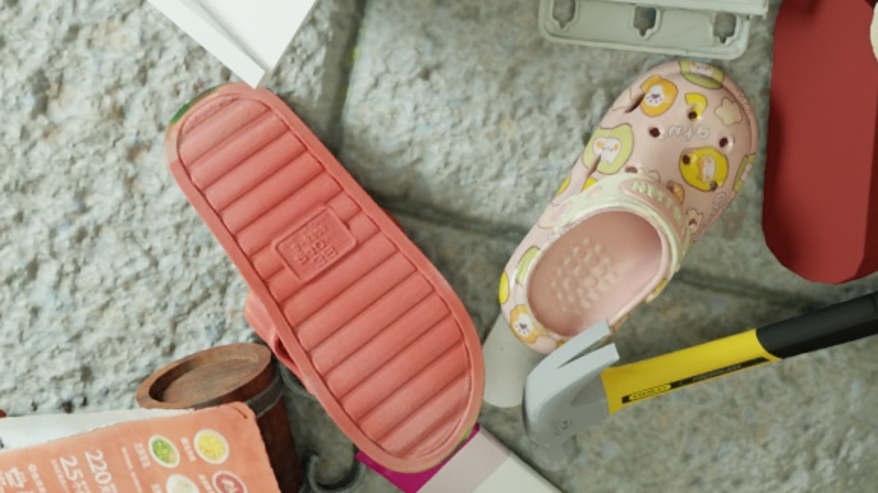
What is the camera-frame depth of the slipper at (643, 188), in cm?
80.1
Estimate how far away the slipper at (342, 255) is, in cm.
80.5
